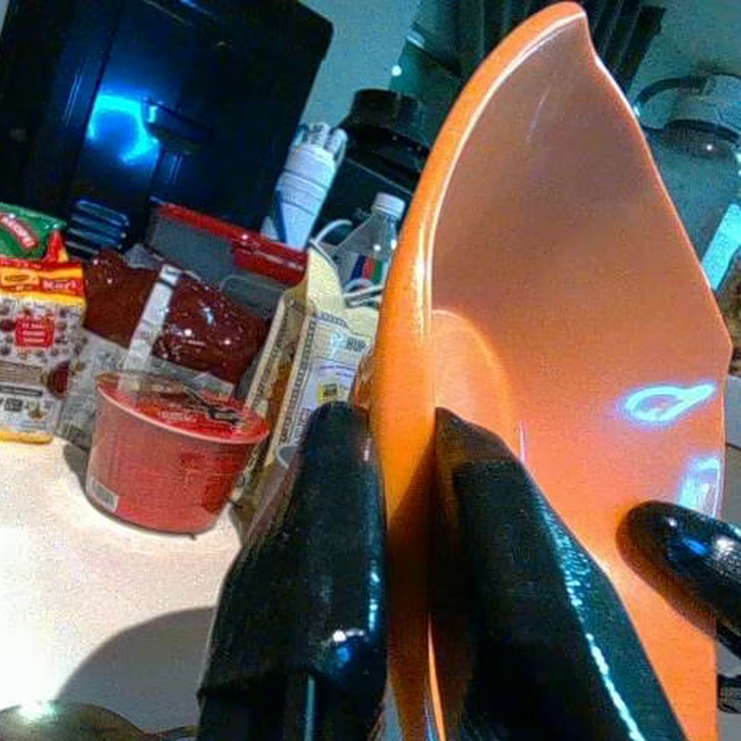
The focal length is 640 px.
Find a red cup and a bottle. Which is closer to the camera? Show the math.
Red cup: pixel (172, 444), depth ≈ 43.2 cm
Bottle: pixel (363, 255), depth ≈ 61.0 cm
Compare the depths: 43.2 < 61.0
Answer: red cup
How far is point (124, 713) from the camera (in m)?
0.280
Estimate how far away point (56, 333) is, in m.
0.488
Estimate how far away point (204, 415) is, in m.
0.470
